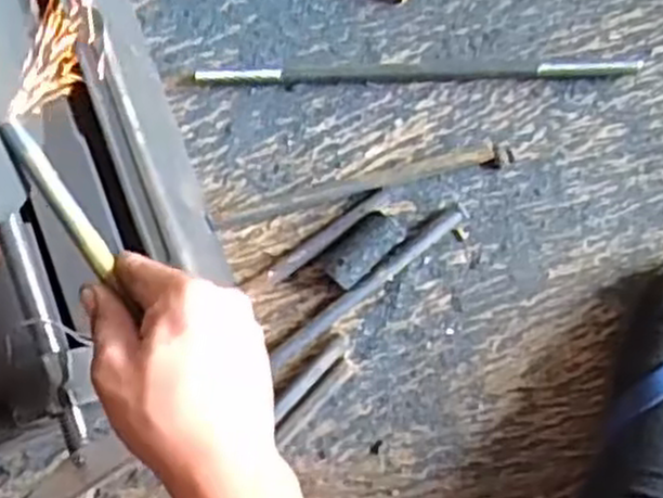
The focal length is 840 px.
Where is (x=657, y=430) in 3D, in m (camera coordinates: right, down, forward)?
(0.186, 0.103, 0.487)

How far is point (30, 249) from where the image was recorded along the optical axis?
1.679 feet

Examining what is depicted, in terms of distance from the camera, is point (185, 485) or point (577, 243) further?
point (577, 243)

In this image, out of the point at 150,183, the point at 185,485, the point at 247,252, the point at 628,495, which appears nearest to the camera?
the point at 185,485

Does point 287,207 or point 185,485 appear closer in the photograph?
point 185,485

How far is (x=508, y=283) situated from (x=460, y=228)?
0.049 m

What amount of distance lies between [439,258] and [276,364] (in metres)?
0.132

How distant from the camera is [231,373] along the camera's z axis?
0.380 meters

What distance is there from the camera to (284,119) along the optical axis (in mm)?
597

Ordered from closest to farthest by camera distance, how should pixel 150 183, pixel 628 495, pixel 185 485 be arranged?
1. pixel 185 485
2. pixel 628 495
3. pixel 150 183

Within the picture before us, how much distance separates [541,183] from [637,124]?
0.239ft

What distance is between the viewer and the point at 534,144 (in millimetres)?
570

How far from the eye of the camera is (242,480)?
34.0 centimetres

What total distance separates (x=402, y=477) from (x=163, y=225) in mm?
231

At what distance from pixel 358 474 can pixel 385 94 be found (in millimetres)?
261

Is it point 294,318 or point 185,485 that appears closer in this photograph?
point 185,485

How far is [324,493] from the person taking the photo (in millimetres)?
574

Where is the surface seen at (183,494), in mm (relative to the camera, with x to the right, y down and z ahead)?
(-60, 99, 339)

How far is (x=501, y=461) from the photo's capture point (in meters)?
0.561

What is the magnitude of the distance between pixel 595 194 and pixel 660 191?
0.133 feet

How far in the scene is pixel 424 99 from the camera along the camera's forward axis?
1.911 ft

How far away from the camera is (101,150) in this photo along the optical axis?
0.545 metres

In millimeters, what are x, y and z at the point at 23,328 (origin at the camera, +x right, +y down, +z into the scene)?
(-183, 47, 493)
